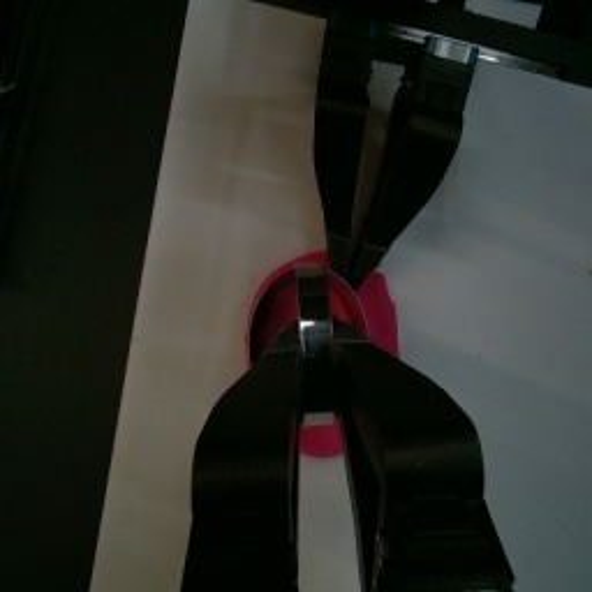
**Compute the depth difference, the spot at pixel (x=33, y=93) minus the spot at pixel (x=470, y=461). Tell me briefly.**
Around 17.8 centimeters, I think.

**What's the distance from my viewpoint to the spot at pixel (x=447, y=297)? Tell me briefly.**
Close to 22.5 centimeters.

**Guess how far the spot at pixel (x=428, y=551) is from the lens. Tell me briefly.**
I'd say 6.5 centimeters.

**Distance of the spot at pixel (x=479, y=306) from the lens? Tell me briefly.**
Around 22.4 centimeters.

**Guess how far the spot at pixel (x=264, y=68) is from the lens. Tell me briefly.**
The spot at pixel (x=264, y=68) sits about 24.5 centimeters away.

**What distance is the spot at pixel (x=274, y=403) from the camera at? Tell me briefly.**
Around 8.6 centimeters.

